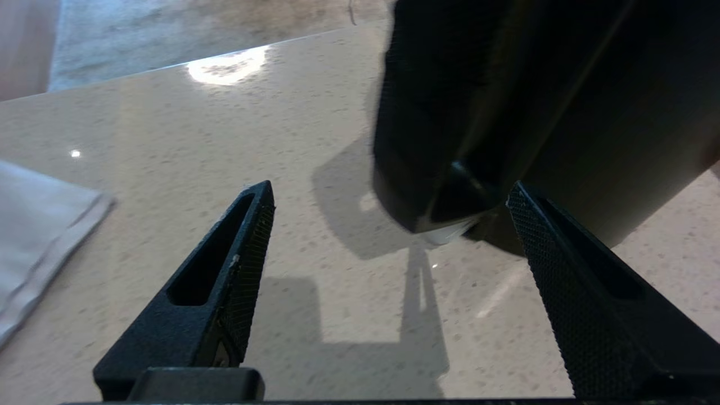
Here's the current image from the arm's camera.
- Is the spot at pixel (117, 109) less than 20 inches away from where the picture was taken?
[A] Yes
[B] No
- [A]
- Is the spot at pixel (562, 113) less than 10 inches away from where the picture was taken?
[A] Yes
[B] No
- [A]
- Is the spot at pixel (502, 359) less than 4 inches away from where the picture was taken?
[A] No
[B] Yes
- [A]
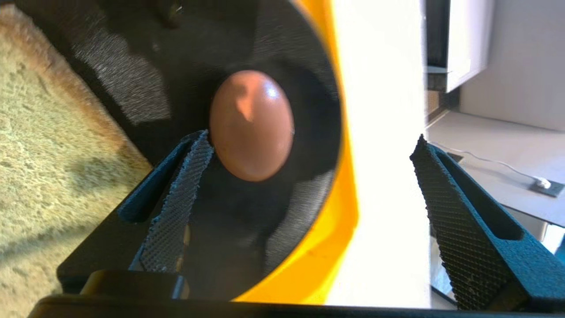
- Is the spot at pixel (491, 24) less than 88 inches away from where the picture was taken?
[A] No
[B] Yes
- [B]
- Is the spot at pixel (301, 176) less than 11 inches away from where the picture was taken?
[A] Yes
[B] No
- [A]
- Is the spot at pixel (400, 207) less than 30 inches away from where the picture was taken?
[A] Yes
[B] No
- [A]
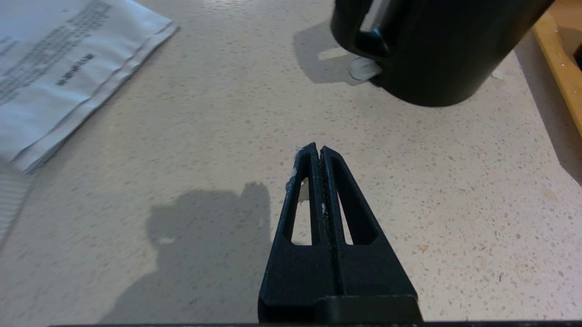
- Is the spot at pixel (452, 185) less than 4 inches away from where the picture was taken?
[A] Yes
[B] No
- [B]
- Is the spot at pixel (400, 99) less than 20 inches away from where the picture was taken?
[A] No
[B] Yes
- [B]
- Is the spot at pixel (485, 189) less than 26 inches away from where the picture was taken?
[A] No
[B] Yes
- [B]
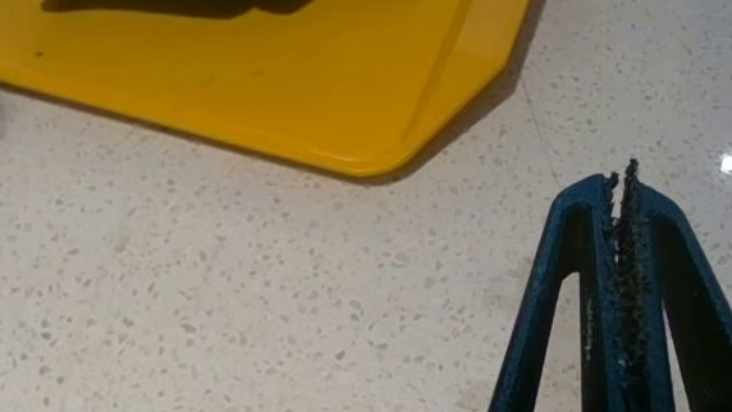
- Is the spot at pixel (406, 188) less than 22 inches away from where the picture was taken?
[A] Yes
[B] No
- [A]
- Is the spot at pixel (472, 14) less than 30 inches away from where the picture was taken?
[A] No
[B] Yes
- [B]
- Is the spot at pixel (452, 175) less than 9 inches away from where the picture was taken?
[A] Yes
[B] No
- [B]
